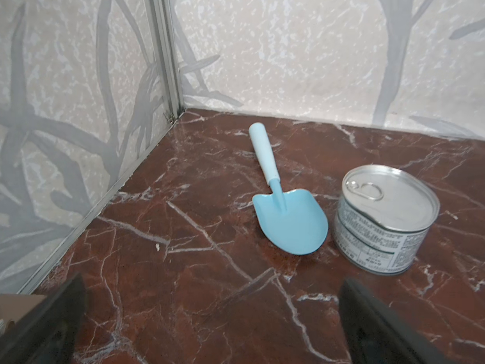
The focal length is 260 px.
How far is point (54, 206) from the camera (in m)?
0.351
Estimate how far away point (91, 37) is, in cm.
37.5
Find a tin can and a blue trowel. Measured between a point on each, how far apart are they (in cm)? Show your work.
Tin can: at (389, 218), depth ≈ 21.8 cm
Blue trowel: at (287, 218), depth ≈ 29.8 cm
Offset across the image ≈ 6.5 cm
Depth offset = 29.8 - 21.8 = 8.0 cm
Straight-line distance = √(offset across the image² + depth offset²) = √(6.5² + 8.0²) = 10.3 cm
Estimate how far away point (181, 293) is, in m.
0.249
